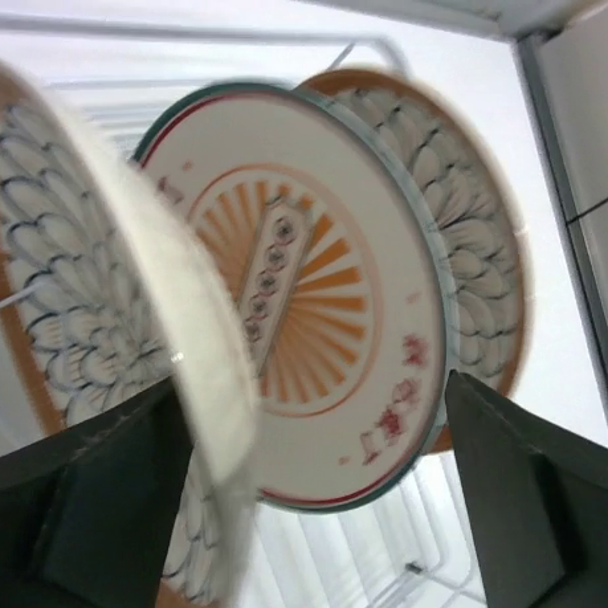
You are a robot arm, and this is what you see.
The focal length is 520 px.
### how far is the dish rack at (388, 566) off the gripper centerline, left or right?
Estimate: 4.3 centimeters right.

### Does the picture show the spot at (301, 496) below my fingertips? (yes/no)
Yes.

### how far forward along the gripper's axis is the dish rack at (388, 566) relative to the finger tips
It's 3.1 centimeters.

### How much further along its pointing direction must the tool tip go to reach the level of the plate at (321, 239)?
About 8.7 centimeters along the axis.

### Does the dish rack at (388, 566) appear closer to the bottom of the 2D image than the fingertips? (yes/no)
Yes.

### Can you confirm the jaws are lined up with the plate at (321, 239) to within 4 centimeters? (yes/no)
Yes

